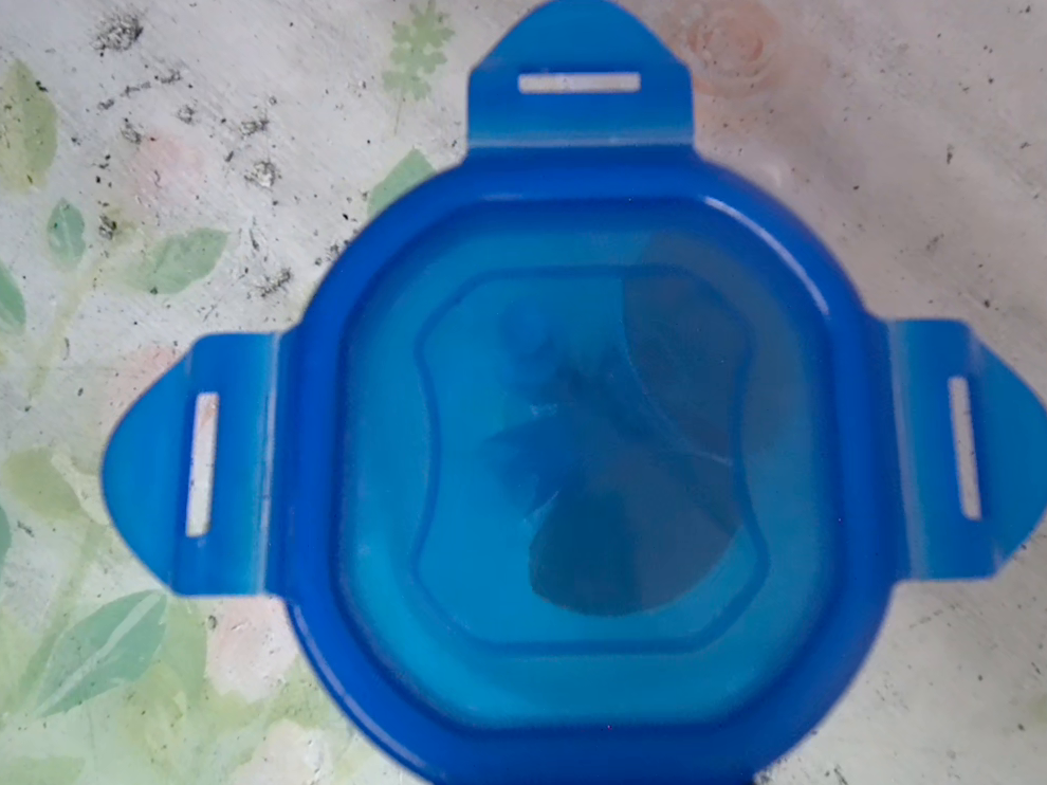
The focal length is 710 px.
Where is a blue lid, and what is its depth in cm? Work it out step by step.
Location: (583, 473)
Opposite edges: (352, 717), (811, 236)
Size in pixels = sqrt((811 - 352)^2 + (717 - 236)^2) = 665 px
Real size: about 8.5 cm
Distance = focal length * real size / size in pixels = 710 * 8.5 / 665 = 9.1 cm
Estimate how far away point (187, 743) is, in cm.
23.8
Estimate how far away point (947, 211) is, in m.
0.253
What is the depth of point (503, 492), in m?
0.099
